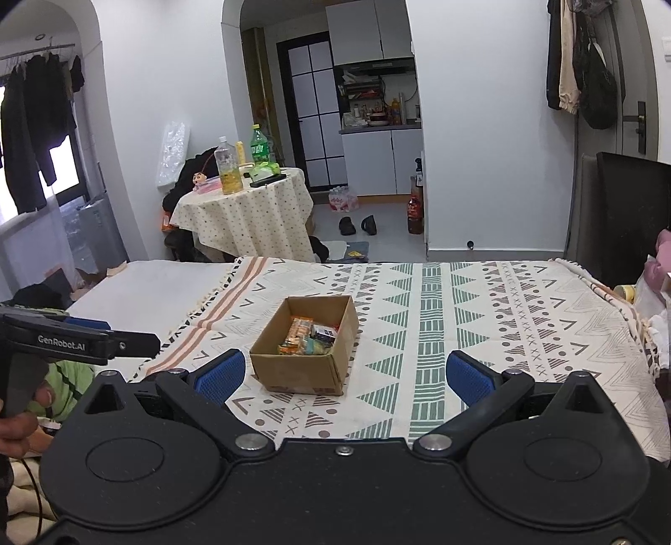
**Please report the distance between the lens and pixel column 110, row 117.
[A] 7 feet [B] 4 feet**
[B] 4 feet

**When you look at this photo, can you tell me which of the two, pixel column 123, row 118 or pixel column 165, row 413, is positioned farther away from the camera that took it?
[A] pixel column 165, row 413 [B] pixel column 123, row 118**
[B] pixel column 123, row 118

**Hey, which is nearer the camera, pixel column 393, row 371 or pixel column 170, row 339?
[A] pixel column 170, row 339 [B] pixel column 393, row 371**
[B] pixel column 393, row 371

